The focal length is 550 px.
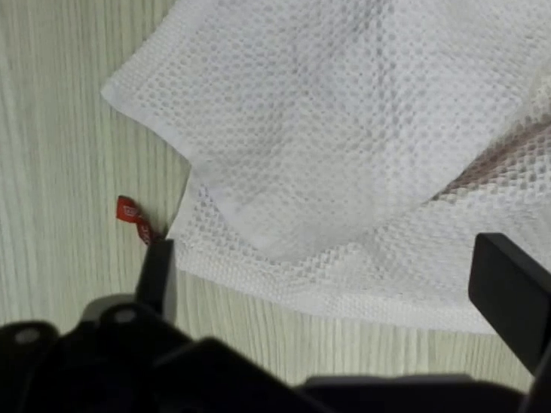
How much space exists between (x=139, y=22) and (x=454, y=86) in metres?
0.157

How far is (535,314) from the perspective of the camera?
0.135 meters

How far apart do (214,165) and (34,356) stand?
0.208 meters

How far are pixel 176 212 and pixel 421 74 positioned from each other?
144 mm

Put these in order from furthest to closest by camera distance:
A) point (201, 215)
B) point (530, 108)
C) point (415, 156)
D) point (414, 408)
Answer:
point (201, 215)
point (530, 108)
point (415, 156)
point (414, 408)

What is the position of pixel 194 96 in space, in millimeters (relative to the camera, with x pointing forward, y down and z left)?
(291, -59, 43)

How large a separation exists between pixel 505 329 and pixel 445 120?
0.405ft

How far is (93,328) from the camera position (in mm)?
111

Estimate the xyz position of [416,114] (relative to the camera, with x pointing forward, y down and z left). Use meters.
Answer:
(0.250, -0.040, -0.061)

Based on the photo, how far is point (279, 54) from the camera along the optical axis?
0.291 metres

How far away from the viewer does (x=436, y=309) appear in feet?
1.085

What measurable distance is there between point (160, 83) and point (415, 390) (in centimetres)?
23.0

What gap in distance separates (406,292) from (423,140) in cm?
10.9

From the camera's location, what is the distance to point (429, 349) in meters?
0.337

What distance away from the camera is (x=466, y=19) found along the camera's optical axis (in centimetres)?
25.3

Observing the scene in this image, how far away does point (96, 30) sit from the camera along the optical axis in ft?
0.915

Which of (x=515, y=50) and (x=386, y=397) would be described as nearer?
(x=386, y=397)

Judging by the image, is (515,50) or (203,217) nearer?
(515,50)

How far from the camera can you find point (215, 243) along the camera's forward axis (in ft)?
1.016

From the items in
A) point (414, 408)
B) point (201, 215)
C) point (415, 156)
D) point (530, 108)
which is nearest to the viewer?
point (414, 408)

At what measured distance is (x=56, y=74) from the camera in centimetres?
28.1

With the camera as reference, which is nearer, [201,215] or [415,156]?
[415,156]

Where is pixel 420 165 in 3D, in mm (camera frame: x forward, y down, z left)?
(251, -18, -63)
